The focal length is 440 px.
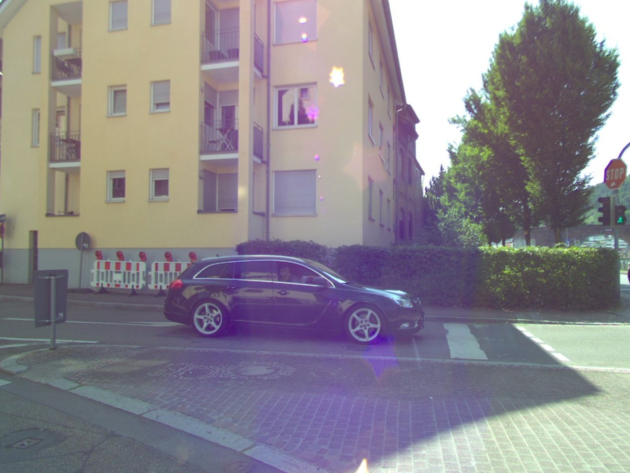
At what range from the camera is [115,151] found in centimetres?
1461

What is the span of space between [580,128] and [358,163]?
25.8 feet

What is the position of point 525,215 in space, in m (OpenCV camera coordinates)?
(9.76, -0.94, 20.33)

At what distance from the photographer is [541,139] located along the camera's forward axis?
1556 centimetres

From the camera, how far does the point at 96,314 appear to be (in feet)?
35.6

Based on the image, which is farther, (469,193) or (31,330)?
(469,193)

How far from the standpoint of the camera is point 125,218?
14.4 metres

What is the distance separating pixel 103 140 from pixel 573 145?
15.8 m

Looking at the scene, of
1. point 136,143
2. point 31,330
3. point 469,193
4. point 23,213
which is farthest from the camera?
point 469,193

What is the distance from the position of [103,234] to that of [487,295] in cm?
1194

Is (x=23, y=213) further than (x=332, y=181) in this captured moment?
Yes

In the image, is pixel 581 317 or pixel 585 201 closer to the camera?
pixel 581 317

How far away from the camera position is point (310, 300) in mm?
7336

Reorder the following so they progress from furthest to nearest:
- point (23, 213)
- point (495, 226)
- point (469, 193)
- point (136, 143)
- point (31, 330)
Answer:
1. point (469, 193)
2. point (495, 226)
3. point (23, 213)
4. point (136, 143)
5. point (31, 330)

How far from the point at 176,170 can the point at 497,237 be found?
75.7 feet

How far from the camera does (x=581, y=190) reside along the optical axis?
15.1 metres

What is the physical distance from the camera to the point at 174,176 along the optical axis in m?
14.0

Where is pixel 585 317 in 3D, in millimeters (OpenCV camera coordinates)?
(6381, 1852, 10331)

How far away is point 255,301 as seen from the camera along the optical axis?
756 cm

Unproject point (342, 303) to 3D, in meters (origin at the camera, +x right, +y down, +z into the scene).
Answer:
(0.46, 1.06, 7.21)

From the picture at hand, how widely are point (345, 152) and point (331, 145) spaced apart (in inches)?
20.4

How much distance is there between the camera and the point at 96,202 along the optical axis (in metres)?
14.7

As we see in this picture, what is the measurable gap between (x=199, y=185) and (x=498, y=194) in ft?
50.9
